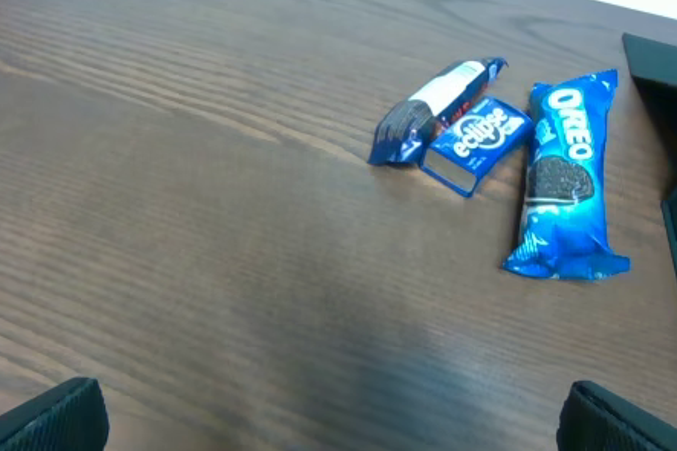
Side of the blue Eclipse pack at (494, 129) with respect to the end effector: left or right?
(A) right
(B) left
(A) right
